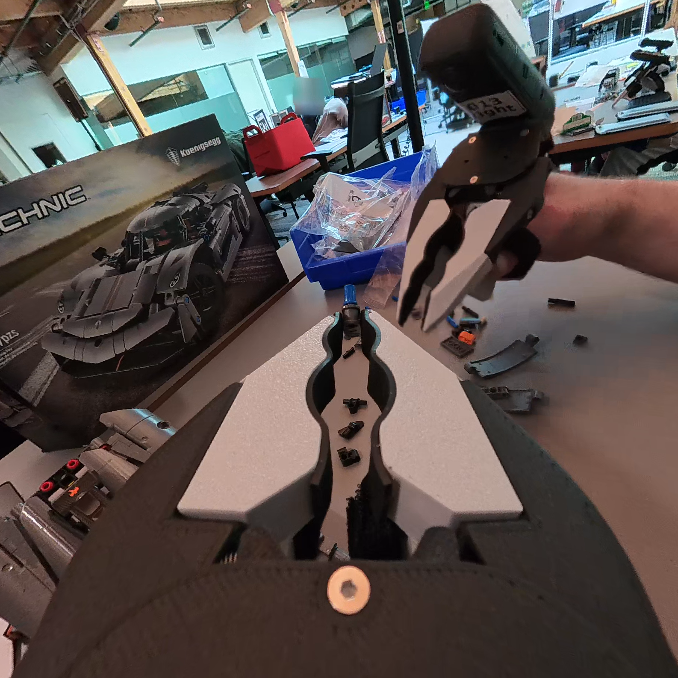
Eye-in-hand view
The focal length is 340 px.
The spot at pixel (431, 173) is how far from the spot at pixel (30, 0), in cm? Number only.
735.9
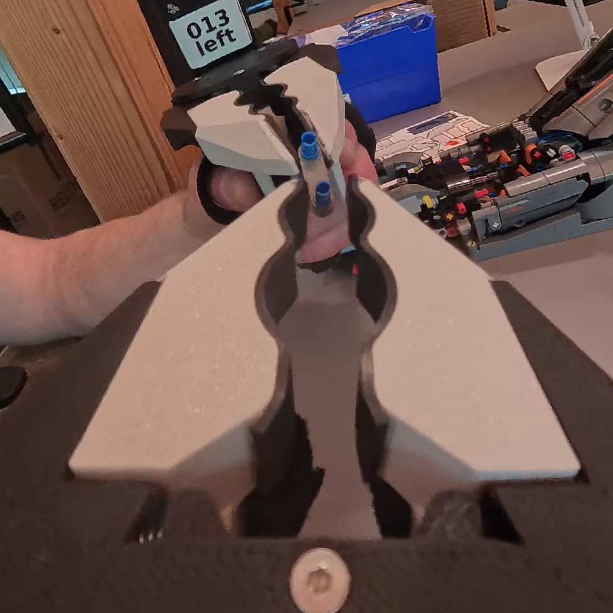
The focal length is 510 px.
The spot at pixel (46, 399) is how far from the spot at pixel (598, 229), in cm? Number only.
32.9
